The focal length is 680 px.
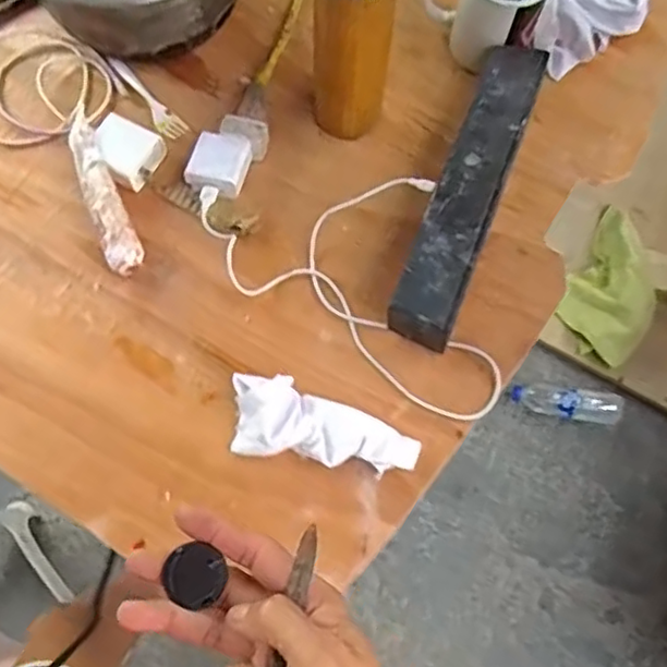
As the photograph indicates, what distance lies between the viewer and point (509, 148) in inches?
23.88

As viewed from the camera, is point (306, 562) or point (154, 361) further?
point (154, 361)

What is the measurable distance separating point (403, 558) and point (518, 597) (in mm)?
221

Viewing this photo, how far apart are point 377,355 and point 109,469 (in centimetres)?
24.8

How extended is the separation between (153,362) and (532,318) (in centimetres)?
34.6

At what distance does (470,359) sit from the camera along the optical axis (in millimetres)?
596

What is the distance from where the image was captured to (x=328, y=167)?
0.676 meters

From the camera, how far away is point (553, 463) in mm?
1308

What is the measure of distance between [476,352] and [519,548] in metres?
0.805

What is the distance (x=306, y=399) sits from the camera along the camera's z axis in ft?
1.885

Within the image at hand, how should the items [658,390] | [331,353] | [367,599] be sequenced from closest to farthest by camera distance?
[331,353] → [367,599] → [658,390]

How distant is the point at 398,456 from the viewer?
557 mm

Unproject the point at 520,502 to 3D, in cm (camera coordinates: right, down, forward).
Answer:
(35.8, 32.5, 129.3)

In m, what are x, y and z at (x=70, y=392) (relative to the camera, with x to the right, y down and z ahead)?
(-0.228, 0.051, 0.585)

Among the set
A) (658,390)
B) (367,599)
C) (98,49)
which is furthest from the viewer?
(658,390)

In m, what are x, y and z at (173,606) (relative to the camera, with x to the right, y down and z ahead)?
(-0.078, 0.134, 0.331)

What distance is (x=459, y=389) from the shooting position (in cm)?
58.9

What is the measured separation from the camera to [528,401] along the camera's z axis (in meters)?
1.332

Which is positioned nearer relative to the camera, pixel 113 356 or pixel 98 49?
pixel 113 356

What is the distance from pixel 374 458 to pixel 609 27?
0.523m

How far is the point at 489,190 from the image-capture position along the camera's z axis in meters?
0.594

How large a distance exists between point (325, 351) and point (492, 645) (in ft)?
2.820

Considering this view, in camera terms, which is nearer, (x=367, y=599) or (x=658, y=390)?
(x=367, y=599)
